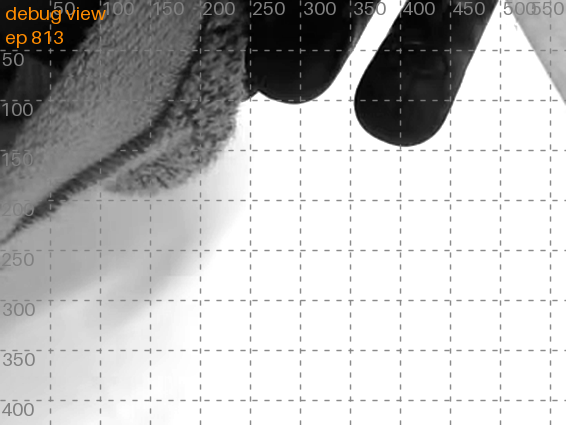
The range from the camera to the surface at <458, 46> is 11.4 cm.
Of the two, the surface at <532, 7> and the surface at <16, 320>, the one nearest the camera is the surface at <16, 320>.
